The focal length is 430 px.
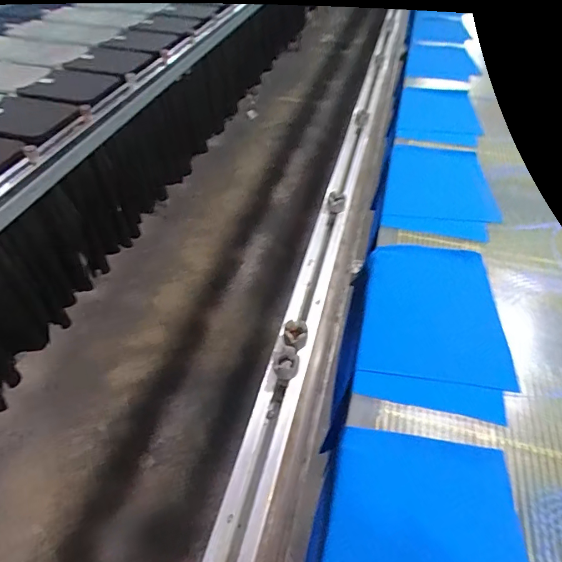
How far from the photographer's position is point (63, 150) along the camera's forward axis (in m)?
0.963

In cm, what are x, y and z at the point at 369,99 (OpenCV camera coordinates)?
(23.5, -48.3, 115.0)

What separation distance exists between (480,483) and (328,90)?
2547 millimetres

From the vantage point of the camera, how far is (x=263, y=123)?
2.282 meters

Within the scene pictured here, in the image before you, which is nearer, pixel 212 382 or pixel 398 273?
pixel 398 273

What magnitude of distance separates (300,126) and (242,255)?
2.825 feet

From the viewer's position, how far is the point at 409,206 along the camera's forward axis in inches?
34.42

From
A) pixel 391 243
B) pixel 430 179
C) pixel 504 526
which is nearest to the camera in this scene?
pixel 504 526

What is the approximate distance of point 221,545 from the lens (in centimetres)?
46.3

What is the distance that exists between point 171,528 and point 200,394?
1.347ft

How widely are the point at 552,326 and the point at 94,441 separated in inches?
49.77

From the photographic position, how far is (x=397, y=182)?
0.909 m

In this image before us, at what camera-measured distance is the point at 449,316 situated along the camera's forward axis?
2.284 ft

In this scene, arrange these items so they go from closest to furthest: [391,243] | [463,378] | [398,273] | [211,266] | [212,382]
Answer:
[463,378] → [398,273] → [391,243] → [212,382] → [211,266]

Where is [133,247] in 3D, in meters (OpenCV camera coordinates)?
(-0.575, -0.131, 1.677)

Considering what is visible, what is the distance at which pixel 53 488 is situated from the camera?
4.112 feet

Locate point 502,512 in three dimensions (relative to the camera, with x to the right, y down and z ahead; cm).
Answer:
(26.2, 27.3, 50.9)

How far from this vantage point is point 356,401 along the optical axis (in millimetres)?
597

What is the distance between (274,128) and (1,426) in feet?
5.541

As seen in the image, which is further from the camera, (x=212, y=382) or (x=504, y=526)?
(x=212, y=382)

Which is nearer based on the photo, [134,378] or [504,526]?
[504,526]

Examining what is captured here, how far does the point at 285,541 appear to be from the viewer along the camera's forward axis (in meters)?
0.482

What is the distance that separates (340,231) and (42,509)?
1.151 metres
